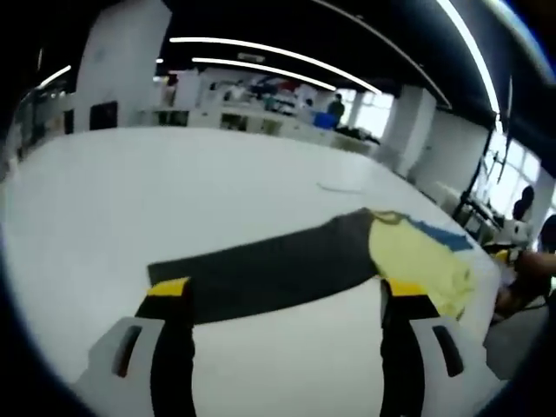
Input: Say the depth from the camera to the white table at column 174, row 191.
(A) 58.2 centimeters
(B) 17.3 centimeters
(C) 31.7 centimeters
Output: (C)
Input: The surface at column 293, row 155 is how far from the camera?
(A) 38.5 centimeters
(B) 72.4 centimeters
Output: (B)
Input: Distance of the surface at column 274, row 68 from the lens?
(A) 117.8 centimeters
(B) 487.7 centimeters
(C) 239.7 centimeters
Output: (B)
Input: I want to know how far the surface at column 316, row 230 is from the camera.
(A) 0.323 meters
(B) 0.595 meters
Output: (A)
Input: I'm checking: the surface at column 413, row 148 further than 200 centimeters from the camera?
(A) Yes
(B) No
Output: (A)
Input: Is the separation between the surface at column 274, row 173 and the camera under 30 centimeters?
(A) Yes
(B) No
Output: (B)
